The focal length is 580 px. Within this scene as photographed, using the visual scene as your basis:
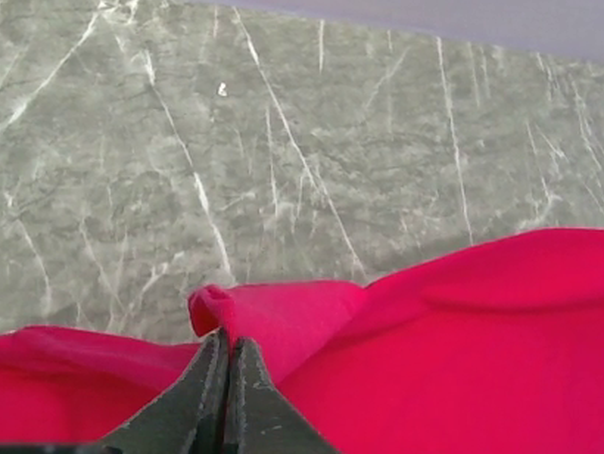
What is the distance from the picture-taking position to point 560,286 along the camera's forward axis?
20.45 inches

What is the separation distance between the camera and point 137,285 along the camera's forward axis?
0.366 metres

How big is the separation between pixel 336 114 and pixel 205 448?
1.524 ft

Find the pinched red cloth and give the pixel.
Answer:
[274,310]

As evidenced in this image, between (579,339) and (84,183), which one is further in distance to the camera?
(579,339)

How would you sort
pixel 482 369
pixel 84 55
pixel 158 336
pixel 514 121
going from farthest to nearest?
1. pixel 514 121
2. pixel 482 369
3. pixel 84 55
4. pixel 158 336

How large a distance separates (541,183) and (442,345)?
25.8 cm

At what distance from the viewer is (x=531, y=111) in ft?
2.205

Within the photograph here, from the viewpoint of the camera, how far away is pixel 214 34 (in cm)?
49.4

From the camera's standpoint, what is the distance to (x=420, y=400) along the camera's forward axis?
1.393ft

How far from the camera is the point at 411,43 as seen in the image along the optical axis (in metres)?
0.620

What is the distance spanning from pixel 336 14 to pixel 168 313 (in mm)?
355

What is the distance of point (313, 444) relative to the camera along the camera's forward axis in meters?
0.079

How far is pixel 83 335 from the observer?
31.8 centimetres

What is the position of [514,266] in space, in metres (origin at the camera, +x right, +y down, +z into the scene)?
(0.179, 0.034, 0.499)

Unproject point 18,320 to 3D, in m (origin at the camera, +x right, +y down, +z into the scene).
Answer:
(-0.166, 0.054, 0.321)

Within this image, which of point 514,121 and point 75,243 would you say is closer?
point 75,243

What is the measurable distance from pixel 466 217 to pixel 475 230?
0.015 m
